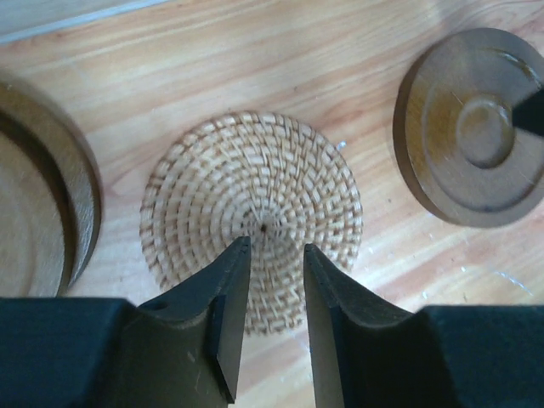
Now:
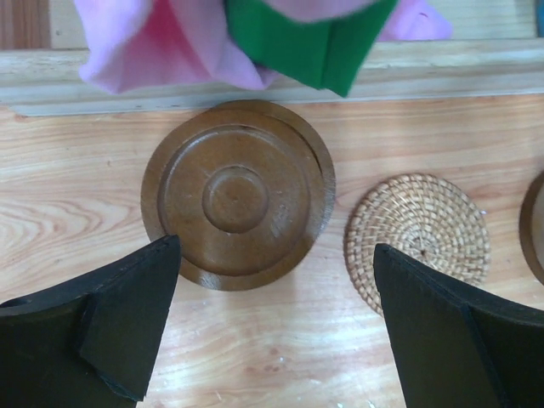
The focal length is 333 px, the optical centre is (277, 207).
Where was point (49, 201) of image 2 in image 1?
out of view
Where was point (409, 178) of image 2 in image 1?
[214, 126]
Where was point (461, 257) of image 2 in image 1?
[322, 218]
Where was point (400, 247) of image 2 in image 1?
[227, 233]
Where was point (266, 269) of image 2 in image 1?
out of view
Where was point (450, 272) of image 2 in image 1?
[309, 243]
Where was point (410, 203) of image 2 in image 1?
[224, 163]
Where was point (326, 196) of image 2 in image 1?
[76, 194]
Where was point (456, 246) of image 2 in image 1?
[309, 204]
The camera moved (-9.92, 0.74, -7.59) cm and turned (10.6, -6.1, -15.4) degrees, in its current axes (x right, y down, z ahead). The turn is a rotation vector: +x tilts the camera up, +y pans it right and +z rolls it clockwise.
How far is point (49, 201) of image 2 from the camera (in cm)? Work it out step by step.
Same point in image 1: out of view, so can't triangulate
Depth ~ 20.6 cm
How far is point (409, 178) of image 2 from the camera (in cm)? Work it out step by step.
Same point in image 1: (214, 126)
Lens distortion: small
Corrected for the turn = (214, 126) rotated by (-10.6, 6.1, 15.4) degrees = (266, 181)
Parallax in x = 266 - 409 = -143 px
Pixels from centre = 266 - 277 = -11 px
Depth = (focal length * move right - pixels from centre * move ahead) / parallax = (333 * (-9.92) - (-11) * (-7.59)) / (-143) = (-3303.36 - 83.49) / (-143) = -3386.85 / (-143) = 23.7 cm
